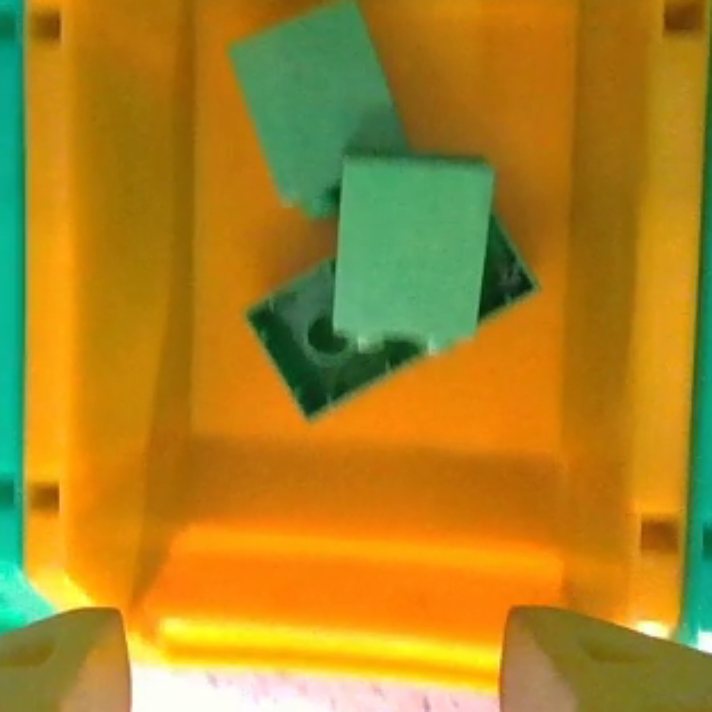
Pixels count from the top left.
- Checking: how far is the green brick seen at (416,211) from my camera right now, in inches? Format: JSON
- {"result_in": 7}
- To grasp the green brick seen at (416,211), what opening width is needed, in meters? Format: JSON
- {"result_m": 0.03}
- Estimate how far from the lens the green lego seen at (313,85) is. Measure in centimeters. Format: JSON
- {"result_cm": 20}
